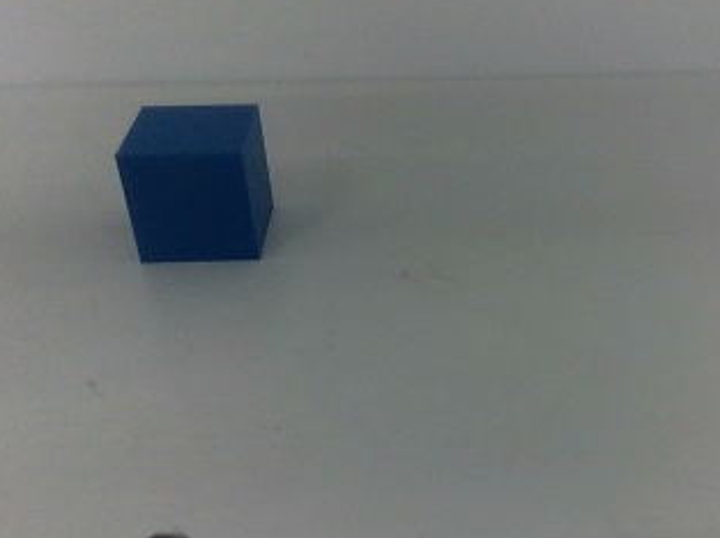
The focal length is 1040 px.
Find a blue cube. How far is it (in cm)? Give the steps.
Location: (189, 157)
Endpoints: (192, 105), (196, 259)
Apparent size = sqrt((196 - 192)**2 + (259 - 105)**2) = 154 px
Real size ~ 6.7 cm
Distance from the camera = focal length * real size / apparent size = 1040 * 6.7 / 154 = 45.2 cm
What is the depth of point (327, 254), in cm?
46.5
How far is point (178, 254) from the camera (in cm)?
45.6
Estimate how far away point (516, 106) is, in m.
0.60
